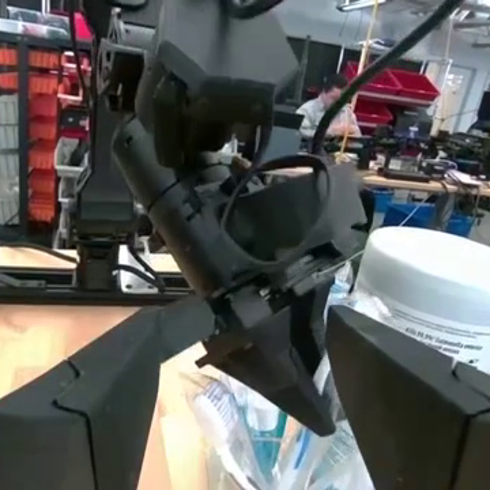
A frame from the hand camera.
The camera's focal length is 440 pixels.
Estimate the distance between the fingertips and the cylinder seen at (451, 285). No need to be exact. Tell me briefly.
21 centimetres away.

